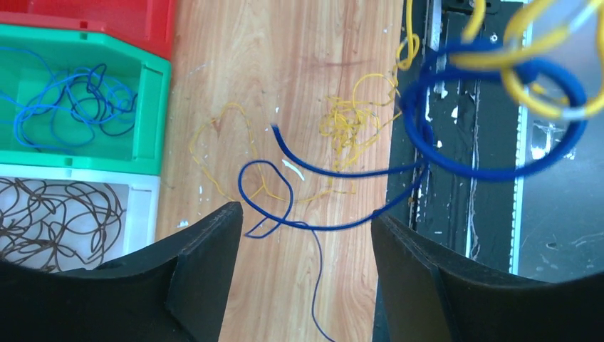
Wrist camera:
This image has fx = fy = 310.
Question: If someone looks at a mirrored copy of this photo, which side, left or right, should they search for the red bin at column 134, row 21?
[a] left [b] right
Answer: b

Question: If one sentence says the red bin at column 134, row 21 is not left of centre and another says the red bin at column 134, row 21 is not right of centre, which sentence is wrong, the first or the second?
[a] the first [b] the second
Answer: a

